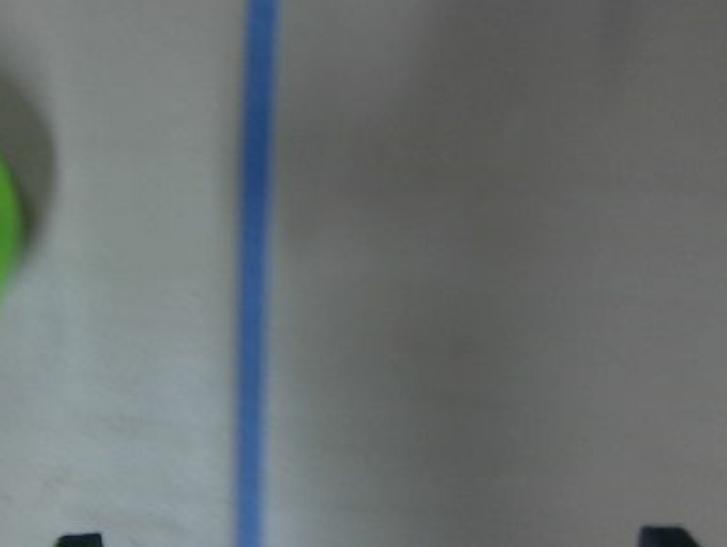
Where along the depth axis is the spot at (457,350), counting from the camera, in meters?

0.287

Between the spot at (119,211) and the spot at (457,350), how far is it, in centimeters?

11.8

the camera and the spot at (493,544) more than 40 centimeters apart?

no

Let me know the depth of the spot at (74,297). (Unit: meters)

0.281

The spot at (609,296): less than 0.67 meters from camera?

yes

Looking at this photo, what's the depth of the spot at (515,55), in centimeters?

27.0

